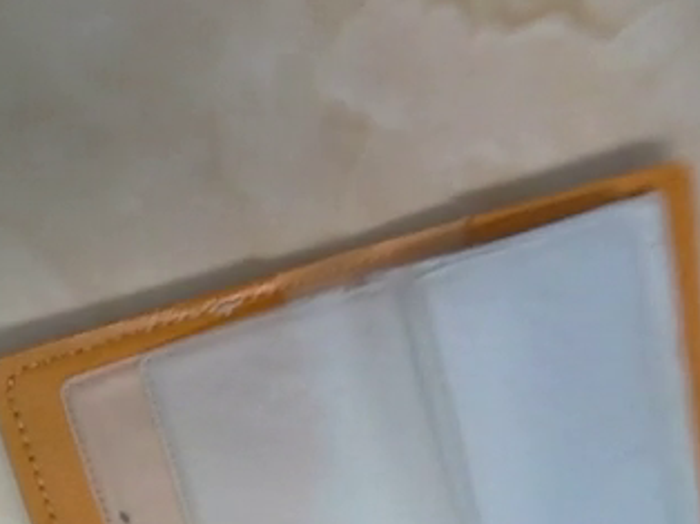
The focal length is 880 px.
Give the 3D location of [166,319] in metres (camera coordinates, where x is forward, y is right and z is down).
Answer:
(0.170, -0.035, 0.011)

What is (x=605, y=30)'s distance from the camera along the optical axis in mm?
201

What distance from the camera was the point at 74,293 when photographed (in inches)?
6.60

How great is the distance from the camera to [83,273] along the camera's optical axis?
16.8cm

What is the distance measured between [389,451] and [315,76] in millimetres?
78

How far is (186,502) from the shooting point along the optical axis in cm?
17.0

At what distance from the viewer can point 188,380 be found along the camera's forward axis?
0.553 ft

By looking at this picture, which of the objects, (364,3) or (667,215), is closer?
(364,3)

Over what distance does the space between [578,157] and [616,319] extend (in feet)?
0.126

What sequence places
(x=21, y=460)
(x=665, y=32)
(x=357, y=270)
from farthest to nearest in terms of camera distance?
(x=665, y=32)
(x=357, y=270)
(x=21, y=460)

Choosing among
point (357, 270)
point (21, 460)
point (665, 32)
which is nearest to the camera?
point (21, 460)

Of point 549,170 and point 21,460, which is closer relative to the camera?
point 21,460

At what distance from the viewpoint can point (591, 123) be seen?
20.3 centimetres

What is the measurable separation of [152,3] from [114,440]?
8.3 centimetres

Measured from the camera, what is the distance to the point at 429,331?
0.183m

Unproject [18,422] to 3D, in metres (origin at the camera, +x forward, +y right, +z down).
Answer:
(0.162, -0.061, 0.030)

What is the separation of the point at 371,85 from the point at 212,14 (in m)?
0.035

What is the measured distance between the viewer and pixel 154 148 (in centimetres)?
17.0

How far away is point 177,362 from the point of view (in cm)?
16.8

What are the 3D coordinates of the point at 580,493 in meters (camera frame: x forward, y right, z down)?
(0.198, 0.053, 0.053)

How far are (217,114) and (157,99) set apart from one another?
0.012 metres

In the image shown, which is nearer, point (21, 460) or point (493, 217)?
point (21, 460)
